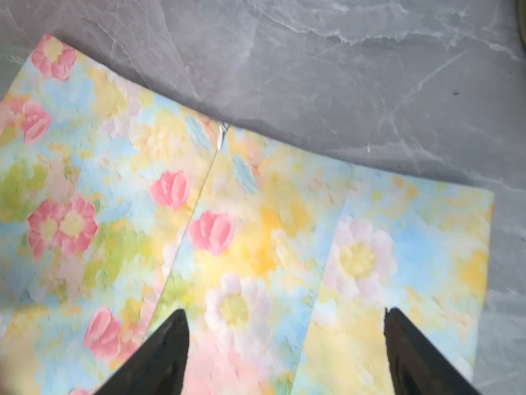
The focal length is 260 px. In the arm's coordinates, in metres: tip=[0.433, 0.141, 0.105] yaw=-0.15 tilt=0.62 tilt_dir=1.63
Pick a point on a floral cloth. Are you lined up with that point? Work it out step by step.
Floral cloth: pixel (109, 211)
Where the gripper would land if it went straight down: (307, 271)
Error right in the image ≈ -0.161 m
Error up in the image ≈ 0.038 m
Image right, in the arm's axes = (cos(yaw), sin(yaw)) = (cos(-0.15), sin(-0.15)) = (0.989, -0.149)
Image up, in the arm's axes = (-sin(yaw), cos(yaw)) = (0.149, 0.989)
Move = error right × image right + error up × image up = -0.161 × (0.989, -0.149) + 0.038 × (0.149, 0.989) = (-0.154, 0.062) m
New position = tip + move = (0.433, 0.141) + (-0.154, 0.062) = (0.279, 0.203) m
Distance to move = √((-0.154)² + 0.062²) = 0.166 m
Lined up (within 0.02 m)? 0.166 ≥ 0.02, so no
